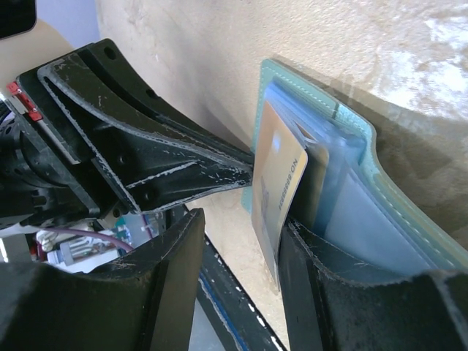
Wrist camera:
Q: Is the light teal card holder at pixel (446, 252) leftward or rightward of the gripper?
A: Right!
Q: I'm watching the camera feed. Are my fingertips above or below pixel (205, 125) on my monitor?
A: In the photo, the fingertips are below pixel (205, 125).
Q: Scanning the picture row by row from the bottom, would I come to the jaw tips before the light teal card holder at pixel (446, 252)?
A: No.
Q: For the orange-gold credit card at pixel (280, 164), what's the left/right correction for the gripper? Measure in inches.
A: 0.8 inches to the right or so.
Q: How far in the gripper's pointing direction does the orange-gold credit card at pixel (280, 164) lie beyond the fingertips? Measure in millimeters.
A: 6 millimeters in the pointing direction.
